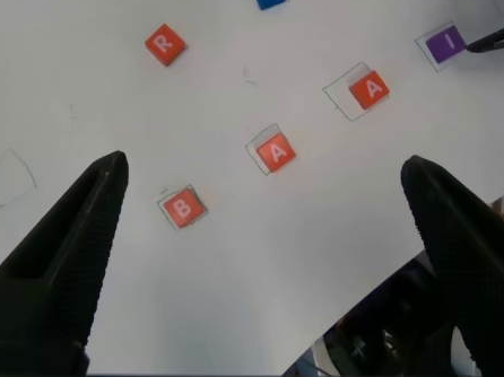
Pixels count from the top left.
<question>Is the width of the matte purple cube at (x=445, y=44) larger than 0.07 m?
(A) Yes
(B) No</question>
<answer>(B) No</answer>
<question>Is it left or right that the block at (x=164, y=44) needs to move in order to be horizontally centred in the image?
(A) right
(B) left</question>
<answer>(A) right</answer>
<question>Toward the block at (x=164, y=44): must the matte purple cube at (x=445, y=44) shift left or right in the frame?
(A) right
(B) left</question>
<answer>(B) left</answer>
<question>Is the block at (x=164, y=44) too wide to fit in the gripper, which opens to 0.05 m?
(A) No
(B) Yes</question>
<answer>(A) No</answer>
